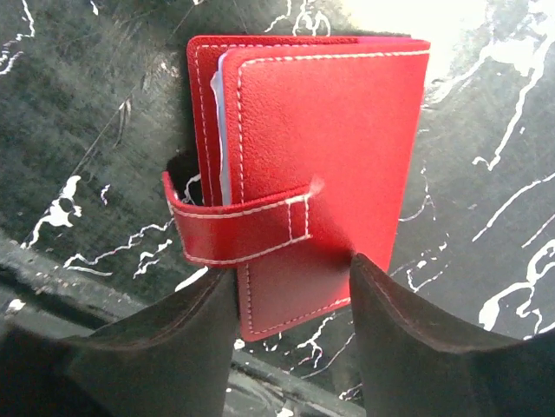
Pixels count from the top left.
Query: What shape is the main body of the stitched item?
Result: It is roughly rectangular.
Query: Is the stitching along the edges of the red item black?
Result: No, the stitching is a pale, whitish colour.
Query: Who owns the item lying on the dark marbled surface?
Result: I can't tell from the photo.
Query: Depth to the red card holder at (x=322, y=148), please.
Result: 11.8 centimeters
